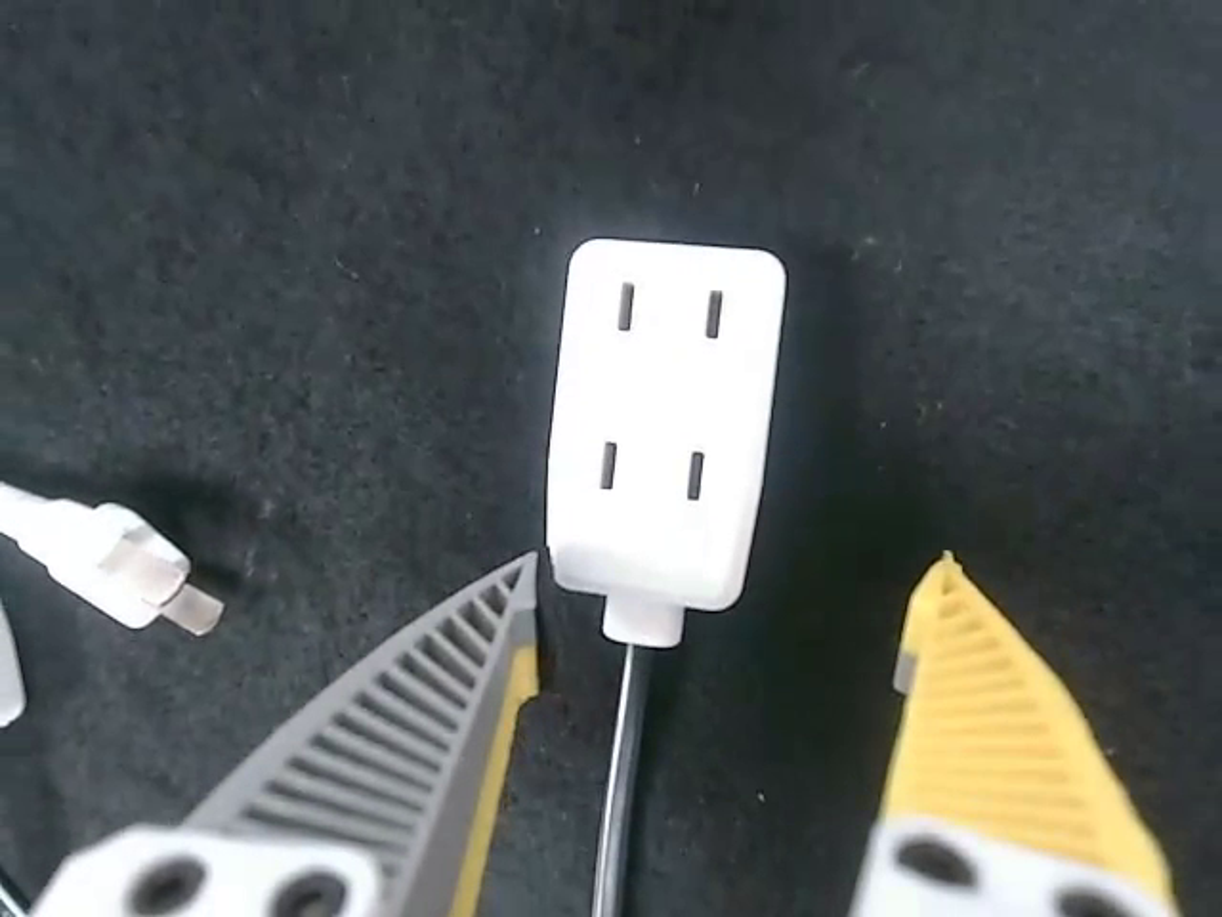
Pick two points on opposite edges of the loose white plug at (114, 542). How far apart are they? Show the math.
Actual size ≈ 1.6 cm
Edge pixels: (80, 596), (134, 513)
Size in the image = √((134 - 80)² + (596 - 513)²) = 99 px
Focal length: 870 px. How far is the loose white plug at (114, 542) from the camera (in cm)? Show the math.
Distance from the camera = focal length × actual size / size in the image = 870 × 1.6 / 99 = 14.1 cm
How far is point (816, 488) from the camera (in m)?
0.136
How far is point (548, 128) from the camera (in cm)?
14.5
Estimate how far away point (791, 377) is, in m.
0.137
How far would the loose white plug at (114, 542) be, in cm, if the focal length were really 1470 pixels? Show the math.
Distance from the camera = focal length × actual size / size in the image = 1470 × 1.6 / 99 = 23.8 cm
